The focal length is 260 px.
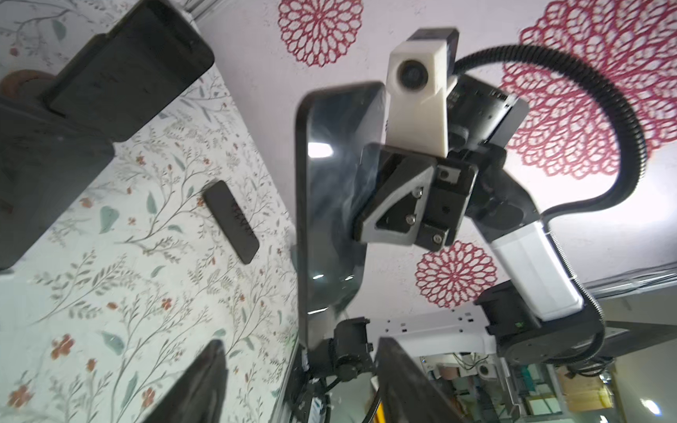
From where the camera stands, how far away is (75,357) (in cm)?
20.3

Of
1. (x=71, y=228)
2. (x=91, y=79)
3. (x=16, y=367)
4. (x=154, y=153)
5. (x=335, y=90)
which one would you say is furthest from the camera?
(x=154, y=153)

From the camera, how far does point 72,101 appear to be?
209 mm

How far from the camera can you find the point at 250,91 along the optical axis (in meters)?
0.691

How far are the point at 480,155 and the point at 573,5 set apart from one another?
557 millimetres

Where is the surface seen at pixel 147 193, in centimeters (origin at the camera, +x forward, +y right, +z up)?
(32.1, -25.7, 2.3)

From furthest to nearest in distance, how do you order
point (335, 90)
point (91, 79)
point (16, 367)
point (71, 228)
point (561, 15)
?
point (561, 15) > point (71, 228) > point (91, 79) > point (16, 367) > point (335, 90)

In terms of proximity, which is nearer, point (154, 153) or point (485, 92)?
point (485, 92)

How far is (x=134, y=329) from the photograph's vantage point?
257 mm

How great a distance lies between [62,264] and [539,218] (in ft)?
1.591

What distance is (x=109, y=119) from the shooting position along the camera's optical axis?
0.235 metres

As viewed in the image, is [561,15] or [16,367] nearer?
[16,367]

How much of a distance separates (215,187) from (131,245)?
0.181 m

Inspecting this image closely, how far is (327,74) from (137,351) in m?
0.647

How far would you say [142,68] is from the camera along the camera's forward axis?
0.698 ft

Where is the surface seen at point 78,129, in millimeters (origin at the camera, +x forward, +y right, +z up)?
(122, -140, 41)

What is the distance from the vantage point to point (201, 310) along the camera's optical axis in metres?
0.345

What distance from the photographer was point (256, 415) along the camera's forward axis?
379 millimetres

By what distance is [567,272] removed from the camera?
37.2 cm

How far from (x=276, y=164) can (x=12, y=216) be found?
0.627m

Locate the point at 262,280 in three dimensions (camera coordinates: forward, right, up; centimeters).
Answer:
(50.2, -15.1, -12.5)

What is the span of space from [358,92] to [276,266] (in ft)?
1.625
